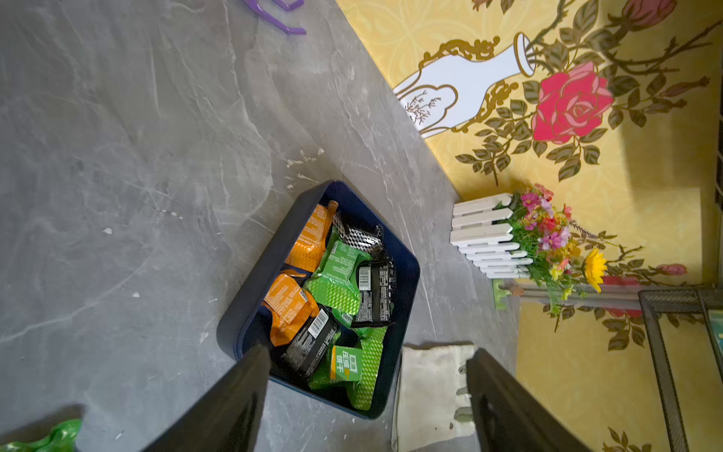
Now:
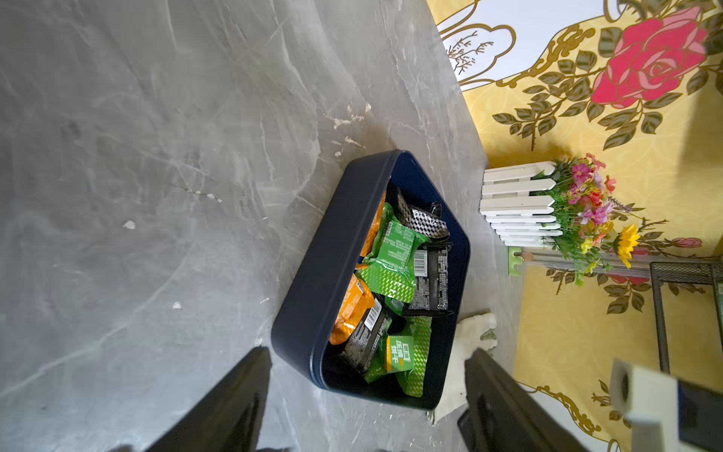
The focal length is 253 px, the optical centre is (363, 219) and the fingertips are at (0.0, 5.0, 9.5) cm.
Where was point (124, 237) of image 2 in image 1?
[102, 239]
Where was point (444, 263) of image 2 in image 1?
[385, 277]
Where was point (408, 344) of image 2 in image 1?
[356, 356]
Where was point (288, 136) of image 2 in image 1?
[244, 173]
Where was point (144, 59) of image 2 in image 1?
[134, 122]
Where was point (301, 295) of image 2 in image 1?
[241, 294]
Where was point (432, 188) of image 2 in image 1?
[370, 211]
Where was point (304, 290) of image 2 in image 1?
[244, 291]
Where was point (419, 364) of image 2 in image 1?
[368, 378]
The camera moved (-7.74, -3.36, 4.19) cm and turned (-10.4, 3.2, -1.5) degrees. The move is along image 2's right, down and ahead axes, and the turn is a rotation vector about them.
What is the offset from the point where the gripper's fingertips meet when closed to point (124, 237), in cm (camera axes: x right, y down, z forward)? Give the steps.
Same point in image 1: (102, 239)
Lens distortion: small
Without the rotation = (102, 239) rotated by (10.4, -3.2, 1.5) degrees = (70, 185)
Disparity in x = 70 - 124 = -54 px
Pixels from centre = 70 - 363 = -293 px
Depth = (focal length * move right - pixels from centre * move ahead) / disparity = (253 * (-7.74) - (-293) * 4.19) / (-54) = (-1958.22 - (-1227.67)) / (-54) = -730.55 / (-54) = 13.5 cm
Right of the camera = (x - centre x) * depth / focal length = (124 - 363) * 13.5 / 253 = -12.8 cm
Down from the camera = (y - centre y) * depth / focal length = (237 - 219) * 13.5 / 253 = 1.0 cm
Offset = (right, down, depth) - fingertips = (-12.8, 1.0, 13.5) - (0.0, 5.0, 9.5) = (-12.8, -4.0, 4.0) cm
Between the fingers? no
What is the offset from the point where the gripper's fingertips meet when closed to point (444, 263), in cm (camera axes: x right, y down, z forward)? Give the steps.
Same point in image 1: (385, 277)
Lens distortion: small
Without the rotation = (385, 277) rotated by (10.4, -3.2, 1.5) degrees = (370, 230)
Disparity in x = 370 - 444 = -74 px
Pixels from centre = 370 - 363 = 7 px
Depth = (focal length * move right - pixels from centre * move ahead) / disparity = (253 * (-7.74) - 7 * 4.19) / (-74) = (-1958.22 - 29.33) / (-74) = -1987.55 / (-74) = 26.9 cm
Right of the camera: about 8.7 cm
Down from the camera: about 4.4 cm
Offset = (right, down, depth) - fingertips = (8.7, 4.4, 26.9) - (0.0, 5.0, 9.5) = (8.7, -0.6, 17.4) cm
Between the fingers? no
